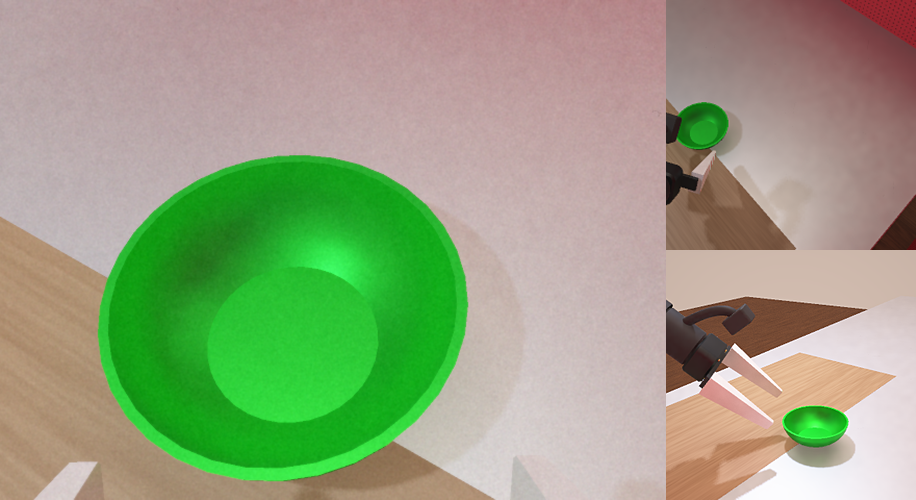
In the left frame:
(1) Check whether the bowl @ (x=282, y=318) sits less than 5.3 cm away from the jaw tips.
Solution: No
